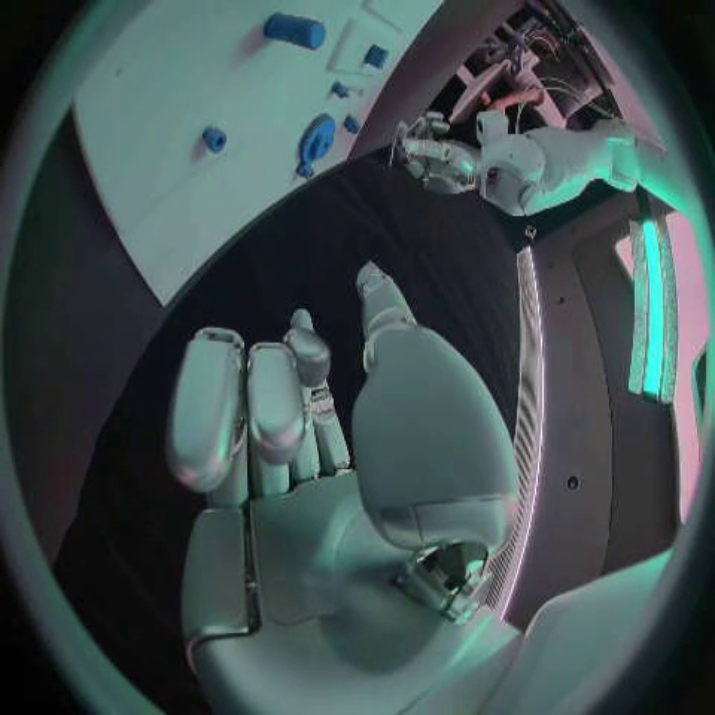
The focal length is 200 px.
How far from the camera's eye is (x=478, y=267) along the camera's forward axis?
1.232m

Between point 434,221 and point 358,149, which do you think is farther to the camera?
point 434,221

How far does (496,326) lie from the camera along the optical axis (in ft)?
3.952

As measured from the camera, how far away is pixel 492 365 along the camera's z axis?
1.084 m

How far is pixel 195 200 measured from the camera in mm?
126

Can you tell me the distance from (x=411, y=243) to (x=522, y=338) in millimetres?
1412

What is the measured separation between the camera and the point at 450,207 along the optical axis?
1.224m

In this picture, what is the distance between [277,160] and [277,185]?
0.042m

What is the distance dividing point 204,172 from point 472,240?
1684 millimetres

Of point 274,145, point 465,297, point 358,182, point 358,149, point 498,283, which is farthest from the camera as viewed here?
point 498,283

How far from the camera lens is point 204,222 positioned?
0.512 feet

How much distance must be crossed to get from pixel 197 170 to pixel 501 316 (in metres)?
1.739

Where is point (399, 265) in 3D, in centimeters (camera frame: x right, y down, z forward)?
(20.9, -31.4, 83.1)

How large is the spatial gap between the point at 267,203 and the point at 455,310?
0.994 meters

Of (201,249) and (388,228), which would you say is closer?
(201,249)

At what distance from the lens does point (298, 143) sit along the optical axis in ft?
0.641

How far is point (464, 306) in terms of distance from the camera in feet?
3.373

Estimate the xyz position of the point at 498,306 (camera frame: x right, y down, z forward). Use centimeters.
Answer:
(112.9, -30.4, 128.5)

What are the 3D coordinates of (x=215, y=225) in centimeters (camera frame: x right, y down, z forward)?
(-15.3, -11.6, 17.5)

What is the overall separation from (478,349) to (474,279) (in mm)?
410

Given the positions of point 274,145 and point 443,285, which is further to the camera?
point 443,285

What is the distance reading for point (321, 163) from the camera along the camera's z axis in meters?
0.281

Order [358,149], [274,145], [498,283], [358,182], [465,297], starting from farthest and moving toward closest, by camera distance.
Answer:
1. [498,283]
2. [465,297]
3. [358,182]
4. [358,149]
5. [274,145]
